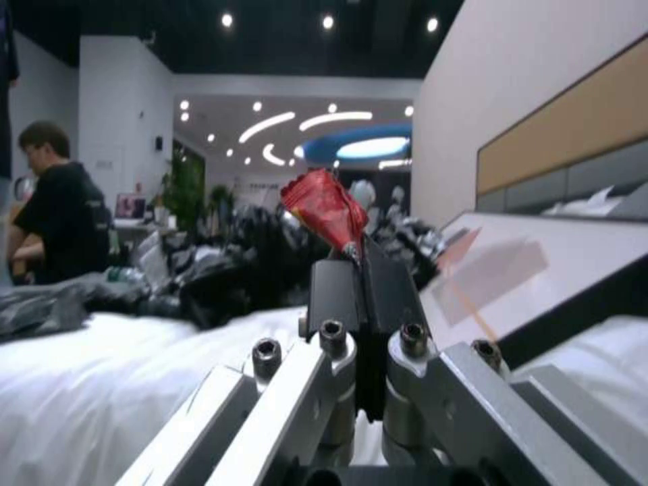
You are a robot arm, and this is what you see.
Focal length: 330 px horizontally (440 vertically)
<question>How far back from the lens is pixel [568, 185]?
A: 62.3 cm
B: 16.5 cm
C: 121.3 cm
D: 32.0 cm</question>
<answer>C</answer>
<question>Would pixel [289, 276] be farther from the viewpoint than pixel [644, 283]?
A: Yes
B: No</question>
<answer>A</answer>
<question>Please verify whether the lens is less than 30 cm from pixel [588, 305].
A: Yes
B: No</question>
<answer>B</answer>
